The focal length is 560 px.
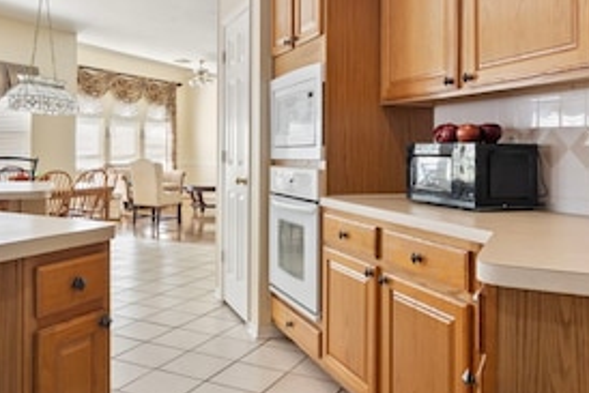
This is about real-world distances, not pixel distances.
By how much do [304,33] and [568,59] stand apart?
1333 millimetres

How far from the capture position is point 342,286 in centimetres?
240

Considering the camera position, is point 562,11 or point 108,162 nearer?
point 562,11

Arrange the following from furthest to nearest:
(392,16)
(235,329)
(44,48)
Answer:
(44,48) → (235,329) → (392,16)

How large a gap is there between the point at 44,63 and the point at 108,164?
2159 millimetres

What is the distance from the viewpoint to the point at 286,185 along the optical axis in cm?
295

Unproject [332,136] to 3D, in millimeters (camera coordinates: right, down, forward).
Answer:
(161, -290, 2651)

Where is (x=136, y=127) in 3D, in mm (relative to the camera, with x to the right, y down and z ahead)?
(-2621, -1145, 8938)

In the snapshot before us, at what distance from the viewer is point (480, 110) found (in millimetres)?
2603

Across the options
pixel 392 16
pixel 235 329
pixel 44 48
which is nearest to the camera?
pixel 392 16

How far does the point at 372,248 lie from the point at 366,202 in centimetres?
24

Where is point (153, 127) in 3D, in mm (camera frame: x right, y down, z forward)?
(-2440, -1195, 9346)

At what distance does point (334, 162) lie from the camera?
2.68 metres

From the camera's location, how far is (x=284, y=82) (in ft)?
9.76

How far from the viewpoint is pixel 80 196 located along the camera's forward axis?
5.91 metres

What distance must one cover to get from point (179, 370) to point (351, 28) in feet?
6.08

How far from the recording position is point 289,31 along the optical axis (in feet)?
9.72

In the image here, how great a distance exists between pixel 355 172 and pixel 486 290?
1577 mm

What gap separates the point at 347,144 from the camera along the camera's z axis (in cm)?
269

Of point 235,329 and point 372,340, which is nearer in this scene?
point 372,340

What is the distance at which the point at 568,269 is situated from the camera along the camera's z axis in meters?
1.09

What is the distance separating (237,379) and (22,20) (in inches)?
208

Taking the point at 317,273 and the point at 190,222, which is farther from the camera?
the point at 190,222
